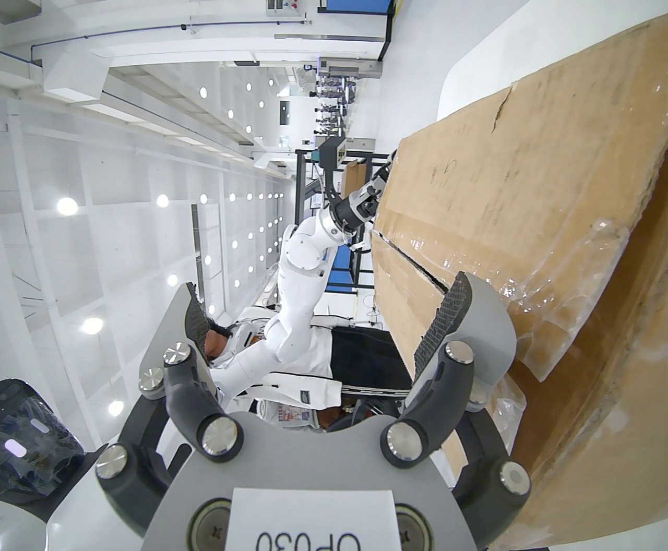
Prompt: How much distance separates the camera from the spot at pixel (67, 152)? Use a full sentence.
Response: In this image, the depth of the spot at pixel (67, 152) is roughly 2818 mm.

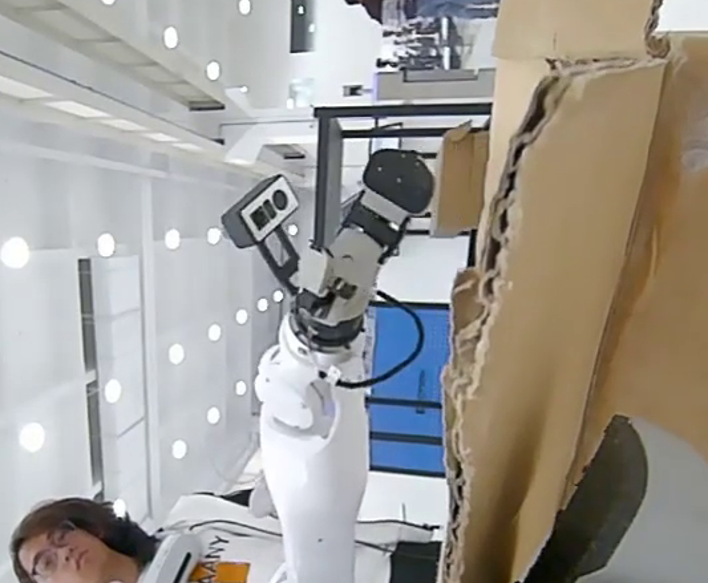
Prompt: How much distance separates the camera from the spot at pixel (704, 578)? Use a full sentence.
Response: In this image, the depth of the spot at pixel (704, 578) is roughly 78 mm.

